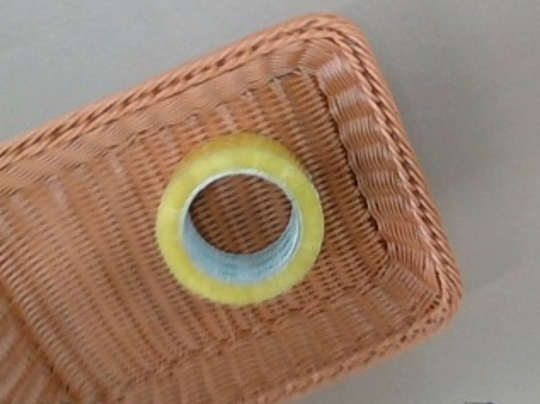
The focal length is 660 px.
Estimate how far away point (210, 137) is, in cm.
47.8
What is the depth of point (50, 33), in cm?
45.2
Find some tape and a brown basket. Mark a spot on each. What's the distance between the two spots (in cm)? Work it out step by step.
Tape: pixel (235, 280), depth: about 45.6 cm
Brown basket: pixel (24, 271), depth: about 48.1 cm
Difference in the image plane: about 15.8 cm
Depth difference = 48.1 - 45.6 = 2.5 cm
Straight-line distance = sqrt(difference in the image plane^2 + depth difference^2) = sqrt(15.8^2 + 2.5^2) = 16.0 cm
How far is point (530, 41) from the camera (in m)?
0.497
